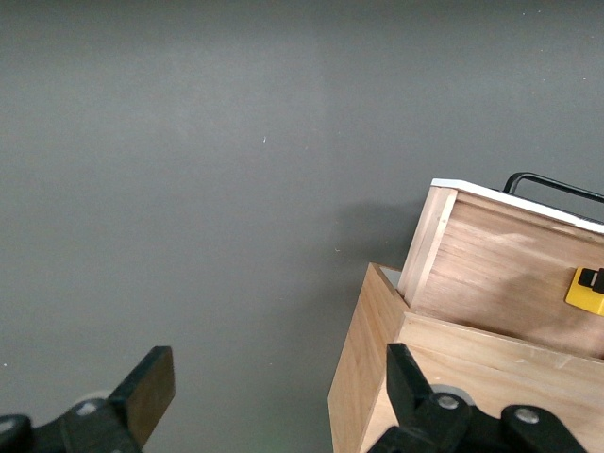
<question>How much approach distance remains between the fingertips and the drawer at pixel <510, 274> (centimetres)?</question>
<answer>30.5 cm or so.</answer>
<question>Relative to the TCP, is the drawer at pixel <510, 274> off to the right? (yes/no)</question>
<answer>yes</answer>
